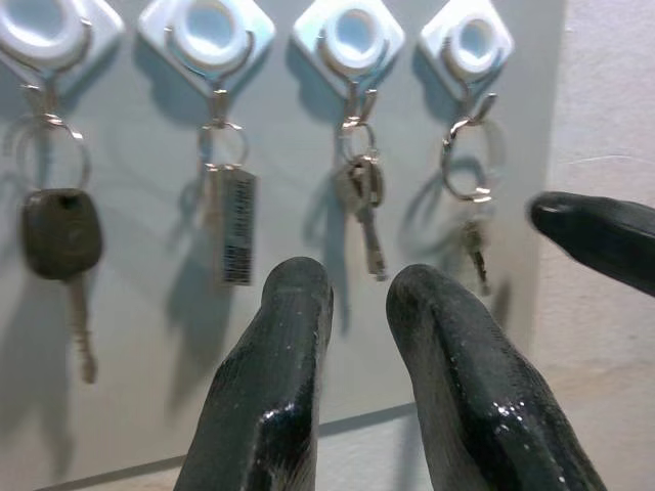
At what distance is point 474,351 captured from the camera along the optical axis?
6.5 centimetres

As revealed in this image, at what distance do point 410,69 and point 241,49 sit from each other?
7.9 centimetres

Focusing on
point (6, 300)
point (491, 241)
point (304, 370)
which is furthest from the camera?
point (491, 241)

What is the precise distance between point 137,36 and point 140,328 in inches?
4.61

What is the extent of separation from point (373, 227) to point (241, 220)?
59 millimetres

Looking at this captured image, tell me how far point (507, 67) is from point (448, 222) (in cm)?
8.4

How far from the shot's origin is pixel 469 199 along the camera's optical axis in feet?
0.72

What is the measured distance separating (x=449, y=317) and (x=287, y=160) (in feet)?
0.42

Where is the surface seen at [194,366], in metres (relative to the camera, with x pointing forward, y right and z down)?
(0.192, -0.063, 0.056)

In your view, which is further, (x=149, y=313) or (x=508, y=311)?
(x=508, y=311)

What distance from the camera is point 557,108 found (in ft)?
0.76

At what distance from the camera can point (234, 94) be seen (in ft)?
0.56

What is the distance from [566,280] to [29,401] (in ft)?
0.97

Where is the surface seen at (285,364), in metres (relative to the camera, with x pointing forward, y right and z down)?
(0.062, -0.007, 0.018)

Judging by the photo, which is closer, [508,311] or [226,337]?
[226,337]

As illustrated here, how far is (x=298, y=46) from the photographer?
0.572 ft

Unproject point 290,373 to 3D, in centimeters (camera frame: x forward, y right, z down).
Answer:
(6.0, -0.6, 1.9)

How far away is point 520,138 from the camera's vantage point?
0.740 ft

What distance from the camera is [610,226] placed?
162mm

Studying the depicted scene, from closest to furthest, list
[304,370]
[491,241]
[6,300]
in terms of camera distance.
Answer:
[304,370] → [6,300] → [491,241]

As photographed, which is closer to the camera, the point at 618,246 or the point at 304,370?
the point at 304,370

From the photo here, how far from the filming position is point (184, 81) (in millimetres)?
163

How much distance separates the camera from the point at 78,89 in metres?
0.15
